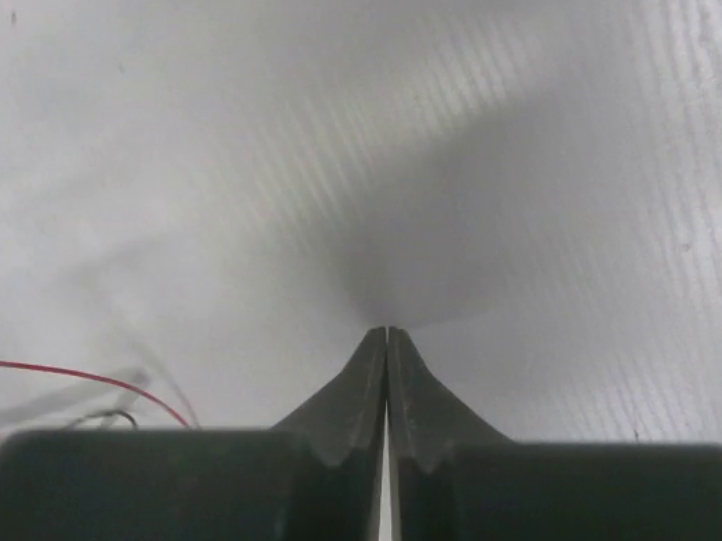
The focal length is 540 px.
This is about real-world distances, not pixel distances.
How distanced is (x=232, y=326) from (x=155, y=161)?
0.06 metres

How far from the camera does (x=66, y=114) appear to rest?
0.548 ft

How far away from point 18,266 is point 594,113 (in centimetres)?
19.6

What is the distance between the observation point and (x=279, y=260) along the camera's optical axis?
16.0cm

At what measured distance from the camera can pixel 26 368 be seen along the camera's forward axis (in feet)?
0.71

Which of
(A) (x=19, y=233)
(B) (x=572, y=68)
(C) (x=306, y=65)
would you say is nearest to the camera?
(B) (x=572, y=68)

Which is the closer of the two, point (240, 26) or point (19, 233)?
point (240, 26)

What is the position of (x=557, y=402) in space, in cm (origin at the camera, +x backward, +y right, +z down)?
(-14.6, 5.5, 3.7)

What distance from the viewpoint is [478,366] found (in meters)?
0.15

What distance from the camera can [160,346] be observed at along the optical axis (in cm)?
18.9

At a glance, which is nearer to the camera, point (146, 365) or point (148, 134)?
point (148, 134)

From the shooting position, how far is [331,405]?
3.59 inches

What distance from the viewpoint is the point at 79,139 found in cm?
16.9

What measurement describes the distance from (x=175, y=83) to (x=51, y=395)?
5.64 inches

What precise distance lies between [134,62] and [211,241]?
54 millimetres

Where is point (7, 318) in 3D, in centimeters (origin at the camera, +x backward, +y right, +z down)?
(-21.1, -13.5, 1.9)

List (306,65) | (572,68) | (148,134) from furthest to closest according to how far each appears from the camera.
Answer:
(148,134), (306,65), (572,68)

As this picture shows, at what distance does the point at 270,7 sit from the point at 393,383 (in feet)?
0.32

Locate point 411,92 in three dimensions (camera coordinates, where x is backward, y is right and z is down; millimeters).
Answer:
(-130, 12, -43)

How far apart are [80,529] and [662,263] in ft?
0.42

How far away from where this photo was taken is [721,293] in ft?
0.40

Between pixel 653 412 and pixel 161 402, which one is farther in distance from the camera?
pixel 161 402

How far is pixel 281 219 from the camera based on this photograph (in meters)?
0.15
